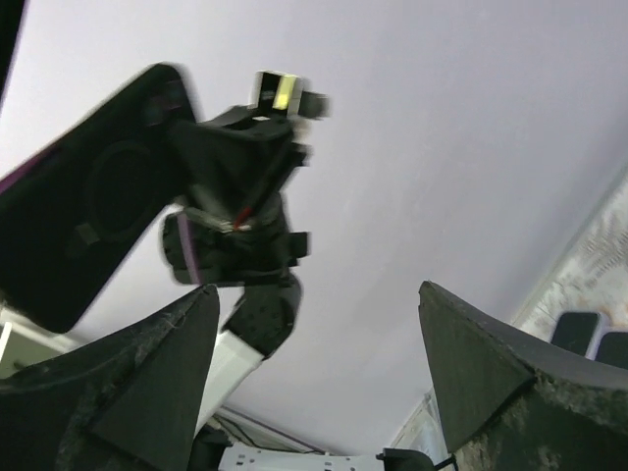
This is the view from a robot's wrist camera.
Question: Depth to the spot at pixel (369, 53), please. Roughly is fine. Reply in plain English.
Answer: Looks like 651mm.

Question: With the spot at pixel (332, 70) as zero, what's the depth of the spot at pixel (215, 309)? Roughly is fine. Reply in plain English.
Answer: -518mm, approximately.

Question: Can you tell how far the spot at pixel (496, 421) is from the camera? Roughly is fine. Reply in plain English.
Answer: Somewhere near 84mm.

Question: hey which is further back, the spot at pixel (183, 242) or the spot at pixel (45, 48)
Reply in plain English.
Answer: The spot at pixel (45, 48) sits farther back.

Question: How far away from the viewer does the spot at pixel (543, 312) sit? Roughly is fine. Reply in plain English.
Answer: It's 608mm away.

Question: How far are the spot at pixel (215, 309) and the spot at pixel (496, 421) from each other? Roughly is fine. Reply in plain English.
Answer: Estimated: 93mm.

